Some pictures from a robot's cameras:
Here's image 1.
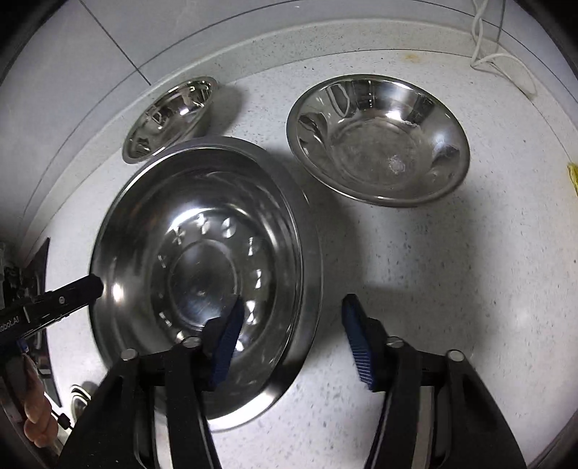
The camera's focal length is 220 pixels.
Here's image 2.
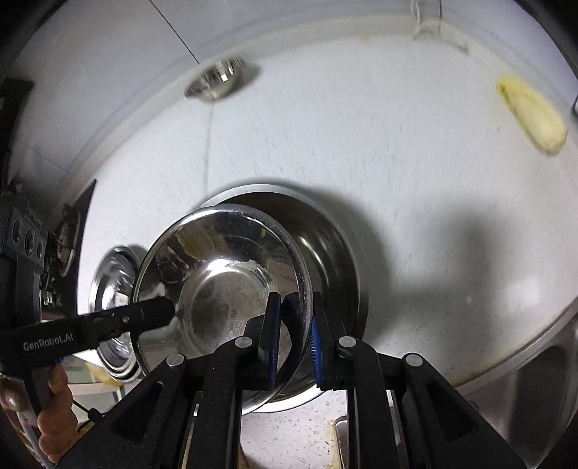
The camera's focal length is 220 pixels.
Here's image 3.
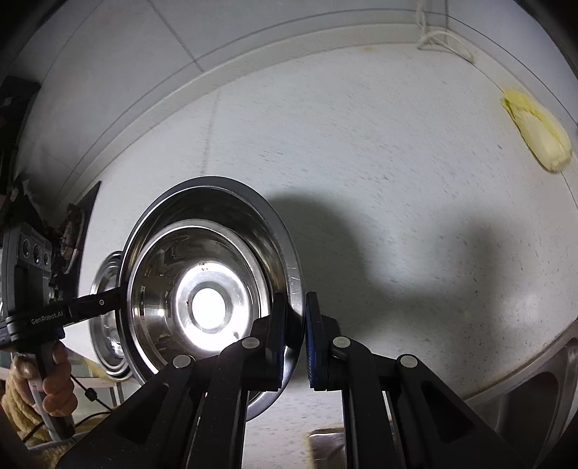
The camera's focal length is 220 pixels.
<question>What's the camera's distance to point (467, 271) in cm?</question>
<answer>14.9cm.</answer>
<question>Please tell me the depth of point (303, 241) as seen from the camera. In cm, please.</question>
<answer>20.6cm.</answer>
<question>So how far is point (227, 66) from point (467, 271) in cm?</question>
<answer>51.0cm.</answer>
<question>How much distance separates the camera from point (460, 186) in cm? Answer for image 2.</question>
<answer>16.7cm.</answer>
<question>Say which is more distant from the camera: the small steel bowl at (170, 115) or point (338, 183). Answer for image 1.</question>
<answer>The small steel bowl at (170, 115).</answer>
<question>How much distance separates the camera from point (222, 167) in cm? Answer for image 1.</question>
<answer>13.3cm.</answer>
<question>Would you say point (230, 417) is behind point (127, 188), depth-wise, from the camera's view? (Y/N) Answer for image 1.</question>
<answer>N.</answer>
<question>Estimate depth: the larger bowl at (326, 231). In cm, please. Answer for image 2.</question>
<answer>18.5cm.</answer>
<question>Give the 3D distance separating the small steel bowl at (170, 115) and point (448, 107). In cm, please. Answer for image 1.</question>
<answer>30.4cm.</answer>
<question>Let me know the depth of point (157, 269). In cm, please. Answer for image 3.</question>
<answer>17.2cm.</answer>
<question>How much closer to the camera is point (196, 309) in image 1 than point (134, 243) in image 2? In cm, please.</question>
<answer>13.8cm.</answer>
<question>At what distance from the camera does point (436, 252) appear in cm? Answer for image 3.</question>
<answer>16.5cm.</answer>
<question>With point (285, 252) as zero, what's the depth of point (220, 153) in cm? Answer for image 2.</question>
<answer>13.3cm.</answer>
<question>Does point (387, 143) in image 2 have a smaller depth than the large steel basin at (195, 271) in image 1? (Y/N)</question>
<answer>N.</answer>
